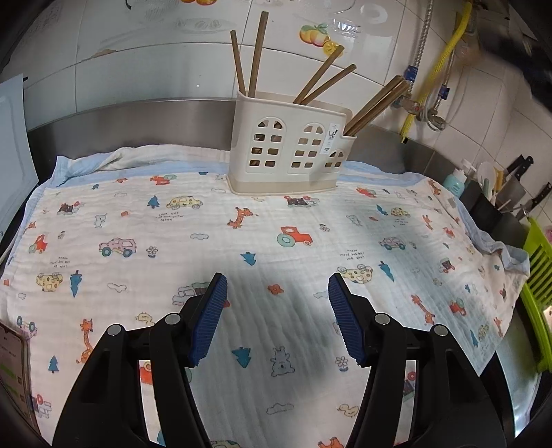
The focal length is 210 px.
Please verify whether the lens is less than 94 centimetres from the teal bottle at x=455, y=181. Yes or no? -> Yes
How far does the cream utensil holder at x=289, y=151 sit from the teal bottle at x=455, y=181? I need it in cm. No need to be exact. -> Around 51 centimetres
Depth to the spot at x=413, y=83, please. I need it in cm. No need to be exact. -> Around 35 centimetres
